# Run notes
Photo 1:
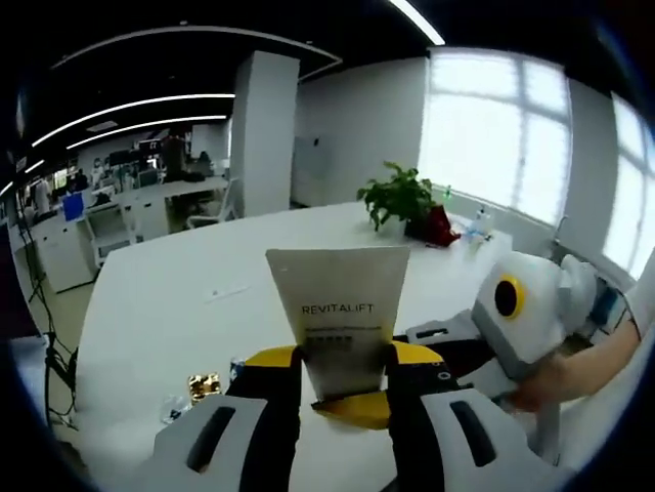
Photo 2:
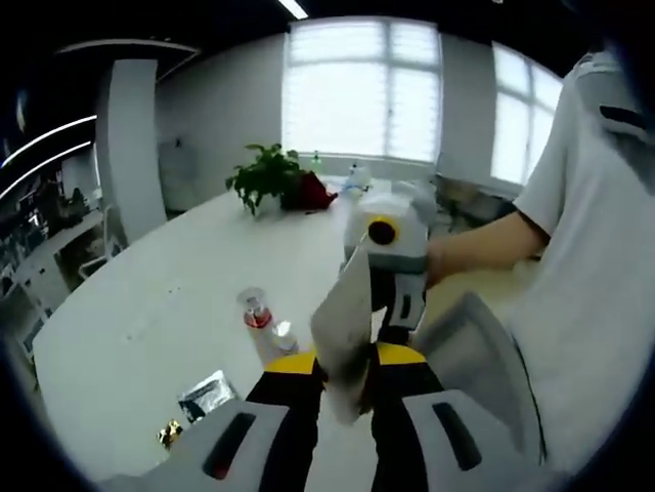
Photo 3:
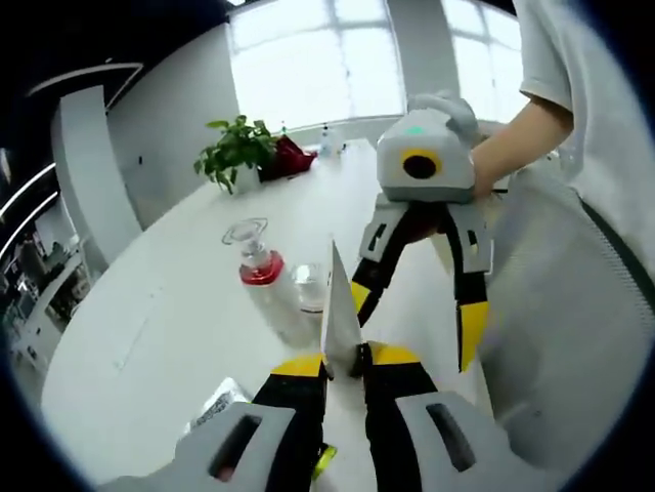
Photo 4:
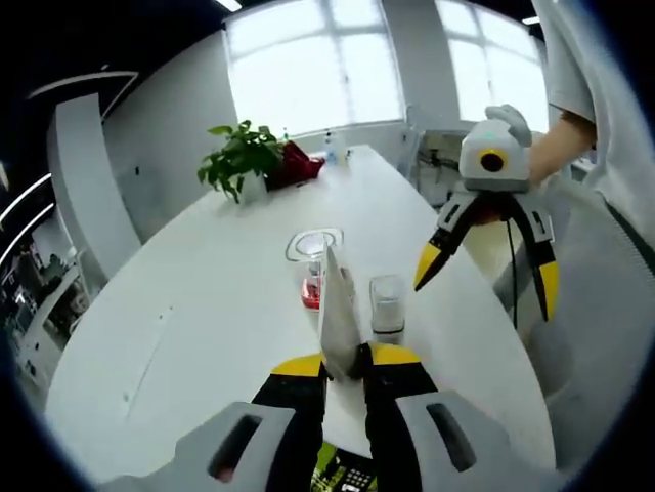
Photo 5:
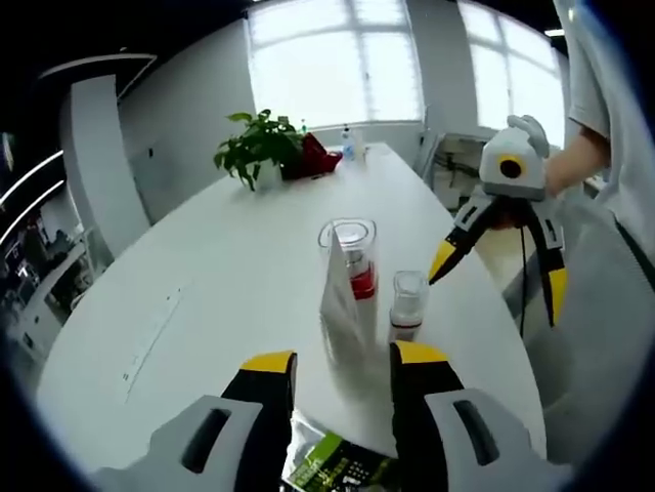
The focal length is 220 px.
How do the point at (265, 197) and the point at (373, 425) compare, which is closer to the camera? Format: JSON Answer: {"result": "point at (373, 425)"}
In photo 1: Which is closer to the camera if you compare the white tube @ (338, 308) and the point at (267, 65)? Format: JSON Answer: {"result": "white tube @ (338, 308)"}
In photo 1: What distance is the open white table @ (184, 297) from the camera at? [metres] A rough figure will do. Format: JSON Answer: {"result_m": 0.5}
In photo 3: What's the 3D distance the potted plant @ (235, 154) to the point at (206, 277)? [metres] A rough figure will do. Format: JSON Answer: {"result_m": 0.5}
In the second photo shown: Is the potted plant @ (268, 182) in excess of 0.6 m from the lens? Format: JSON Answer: {"result": true}
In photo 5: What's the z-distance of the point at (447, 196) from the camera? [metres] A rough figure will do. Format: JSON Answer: {"result_m": 2.0}
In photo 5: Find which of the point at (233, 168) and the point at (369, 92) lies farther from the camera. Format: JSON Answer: {"result": "point at (369, 92)"}
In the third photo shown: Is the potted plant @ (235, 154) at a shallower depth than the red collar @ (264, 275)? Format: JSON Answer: {"result": false}
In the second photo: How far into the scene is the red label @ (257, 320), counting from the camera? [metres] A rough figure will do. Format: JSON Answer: {"result_m": 0.3}
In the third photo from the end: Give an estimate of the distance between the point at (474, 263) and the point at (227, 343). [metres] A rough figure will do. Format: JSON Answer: {"result_m": 0.3}
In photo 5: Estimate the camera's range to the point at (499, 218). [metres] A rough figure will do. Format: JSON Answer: {"result_m": 0.2}
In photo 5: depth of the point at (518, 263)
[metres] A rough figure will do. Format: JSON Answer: {"result_m": 1.2}
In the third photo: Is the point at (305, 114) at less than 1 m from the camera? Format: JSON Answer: {"result": false}
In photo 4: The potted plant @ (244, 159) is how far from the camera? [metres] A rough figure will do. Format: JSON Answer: {"result_m": 0.7}
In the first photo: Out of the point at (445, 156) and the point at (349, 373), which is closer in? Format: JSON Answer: {"result": "point at (349, 373)"}
